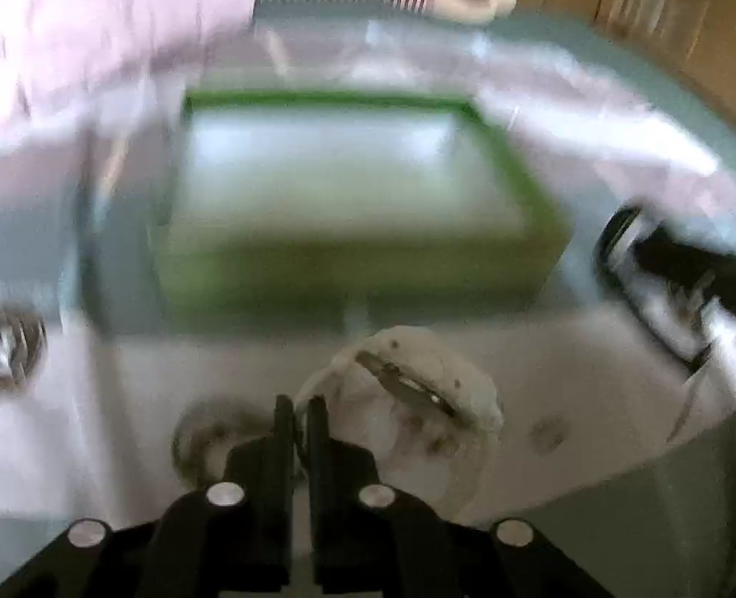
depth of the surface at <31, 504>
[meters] About 0.172 meters.
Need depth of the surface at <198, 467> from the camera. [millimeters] It's about 215 millimeters away.
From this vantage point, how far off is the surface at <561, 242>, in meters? 0.289 meters or so.
